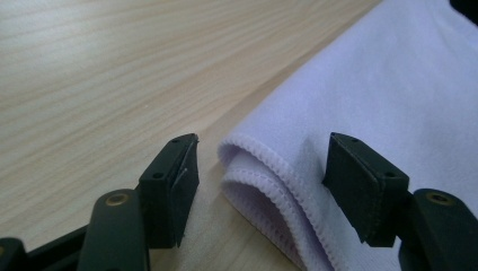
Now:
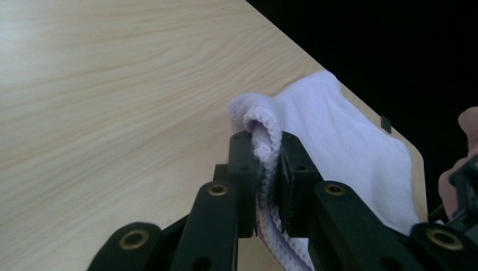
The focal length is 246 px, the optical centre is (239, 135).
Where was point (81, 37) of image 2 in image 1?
out of view
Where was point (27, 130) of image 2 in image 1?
[33, 64]
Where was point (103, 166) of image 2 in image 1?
[129, 111]
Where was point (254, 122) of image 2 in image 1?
moved
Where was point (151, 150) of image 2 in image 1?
[194, 91]
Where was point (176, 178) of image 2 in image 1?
[229, 129]
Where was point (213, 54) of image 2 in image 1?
out of view
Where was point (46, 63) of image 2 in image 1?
out of view
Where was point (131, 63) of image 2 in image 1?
out of view
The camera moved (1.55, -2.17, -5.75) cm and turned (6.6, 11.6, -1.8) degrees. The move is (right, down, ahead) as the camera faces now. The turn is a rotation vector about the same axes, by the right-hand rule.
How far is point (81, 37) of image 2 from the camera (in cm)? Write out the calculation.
Same point in image 1: out of view, so can't triangulate
Depth by eye ≈ 22.5 cm
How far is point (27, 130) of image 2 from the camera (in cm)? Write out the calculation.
Same point in image 1: (33, 64)
Lens distortion: small
Without the rotation = (33, 64) rotated by (-6.6, -11.6, 1.8) degrees = (-59, 73)
Parallax in x = -59 - 27 = -86 px
Pixels from centre = -59 - 239 = -298 px
Depth = (focal length · move right - pixels from centre · move ahead) / parallax = (246 · 1.55 - (-298) · (-5.75)) / (-86) = (381.3 - 1713.5) / (-86) = -1332.2 / (-86) = 15.5 cm
